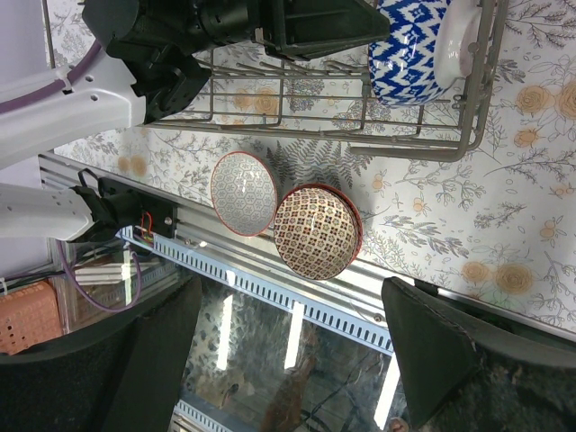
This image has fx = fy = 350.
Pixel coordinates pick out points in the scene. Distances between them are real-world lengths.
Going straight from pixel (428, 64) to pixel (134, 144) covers 54.1 cm.
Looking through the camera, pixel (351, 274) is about 51.2 cm away.
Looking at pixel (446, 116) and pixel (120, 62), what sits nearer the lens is pixel (120, 62).
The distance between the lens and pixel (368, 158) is 45.9 cm.
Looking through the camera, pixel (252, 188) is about 50.3 cm away.
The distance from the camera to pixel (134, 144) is 63.9 cm.
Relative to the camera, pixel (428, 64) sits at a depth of 26.5 cm.
